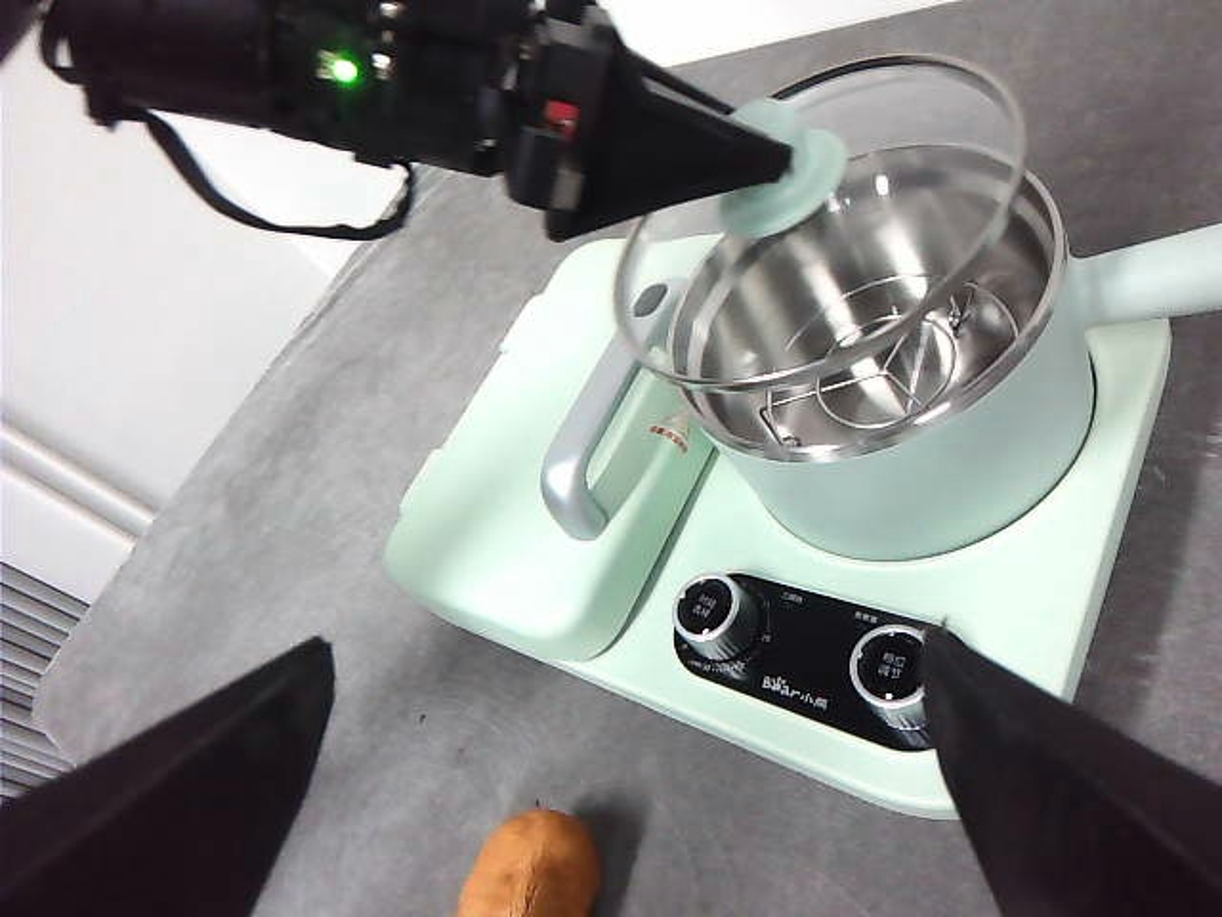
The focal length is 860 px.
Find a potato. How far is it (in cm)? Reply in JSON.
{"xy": [537, 868], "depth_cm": 37.9}
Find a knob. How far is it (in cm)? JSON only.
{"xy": [715, 610], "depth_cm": 36.8}
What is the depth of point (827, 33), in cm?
72.9
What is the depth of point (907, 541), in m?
0.346
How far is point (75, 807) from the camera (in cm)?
7.9
